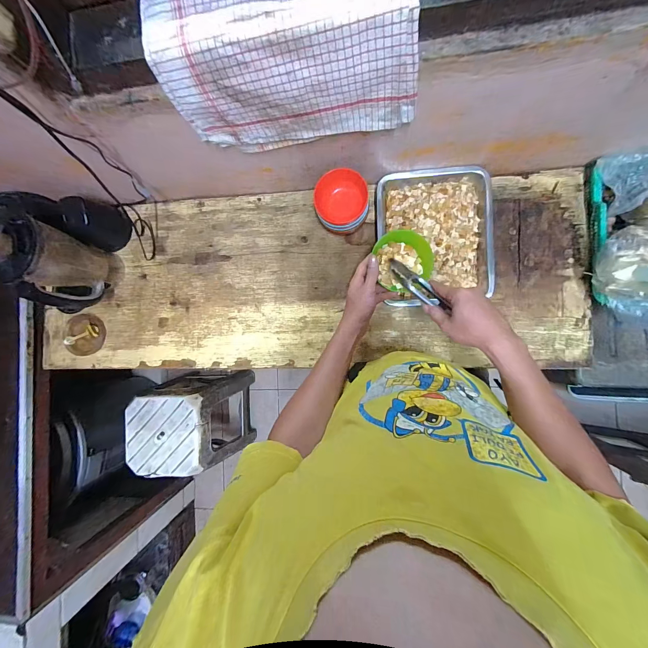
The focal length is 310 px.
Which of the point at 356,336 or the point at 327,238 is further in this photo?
the point at 327,238

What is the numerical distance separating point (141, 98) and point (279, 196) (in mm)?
352

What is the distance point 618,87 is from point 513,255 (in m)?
0.304

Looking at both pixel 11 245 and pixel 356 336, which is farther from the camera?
pixel 11 245

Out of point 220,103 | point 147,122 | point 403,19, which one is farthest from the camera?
point 147,122

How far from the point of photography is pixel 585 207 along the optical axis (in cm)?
67.0

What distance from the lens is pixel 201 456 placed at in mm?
1105

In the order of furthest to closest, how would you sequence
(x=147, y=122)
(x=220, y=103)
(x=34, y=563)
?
(x=34, y=563), (x=147, y=122), (x=220, y=103)

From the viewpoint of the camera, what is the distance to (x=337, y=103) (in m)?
0.471

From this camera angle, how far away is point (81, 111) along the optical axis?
49.3cm

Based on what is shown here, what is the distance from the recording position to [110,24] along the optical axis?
43.1cm

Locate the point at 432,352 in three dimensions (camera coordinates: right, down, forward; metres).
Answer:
(0.251, 0.065, 0.711)

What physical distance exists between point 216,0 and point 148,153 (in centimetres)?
32.0

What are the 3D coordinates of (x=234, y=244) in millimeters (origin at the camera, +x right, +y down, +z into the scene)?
(-231, -206, 789)

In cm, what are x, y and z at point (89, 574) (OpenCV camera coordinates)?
(-78.8, 84.2, 102.7)

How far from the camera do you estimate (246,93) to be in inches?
17.74

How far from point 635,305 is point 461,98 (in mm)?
525

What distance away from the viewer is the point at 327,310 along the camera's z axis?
2.454ft

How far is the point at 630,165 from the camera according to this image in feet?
1.983

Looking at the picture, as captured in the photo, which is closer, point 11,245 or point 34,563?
point 11,245

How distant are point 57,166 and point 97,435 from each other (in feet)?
2.977

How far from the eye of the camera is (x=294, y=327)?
758 millimetres

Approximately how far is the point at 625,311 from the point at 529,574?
674 millimetres
